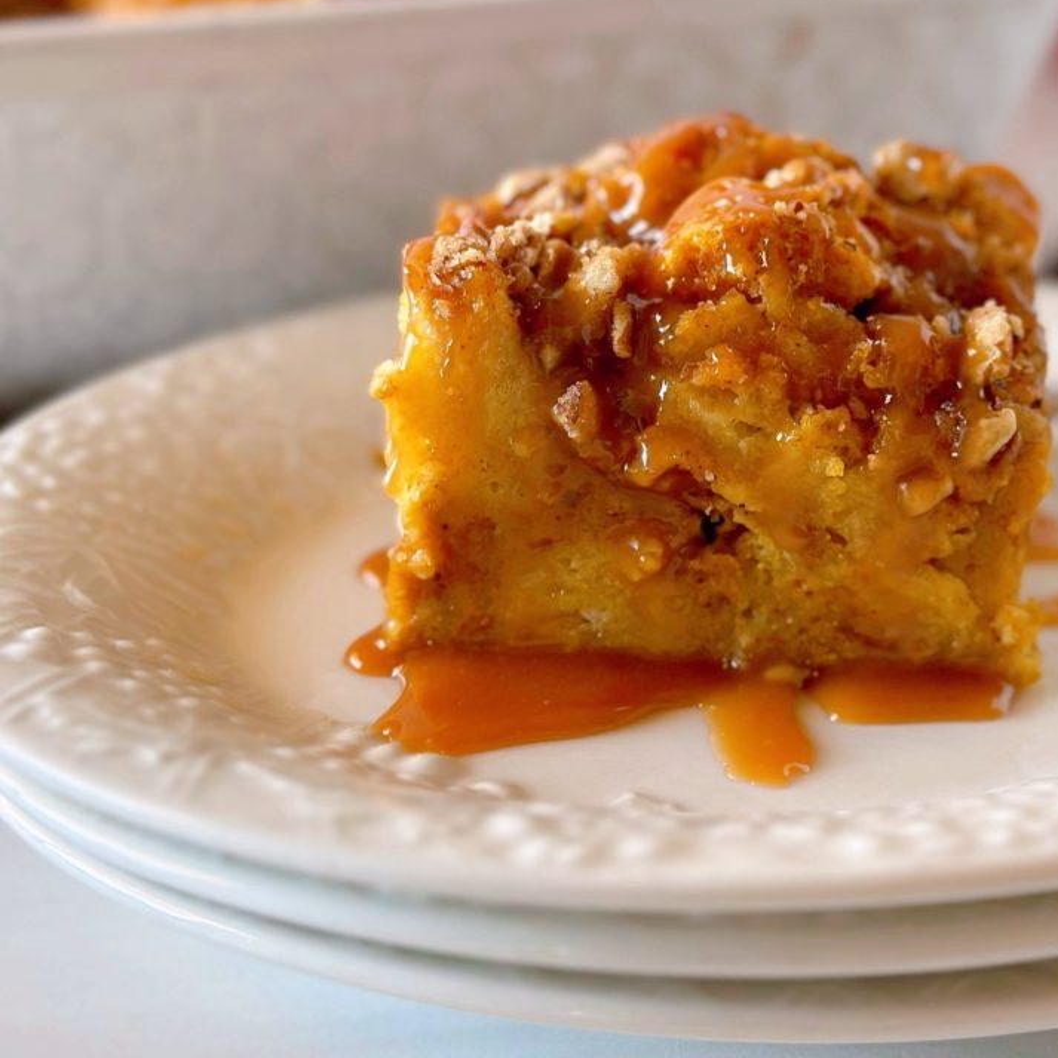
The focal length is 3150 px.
### How far into the scene is the square slice of bread pudding, counting from the camera (inches)?
14.9 inches

### Would you say the spot at (91, 533) or the spot at (526, 103) is farther from the camera?
the spot at (526, 103)

### How far from the camera would you say the spot at (899, 459) is (inches)?
14.9 inches

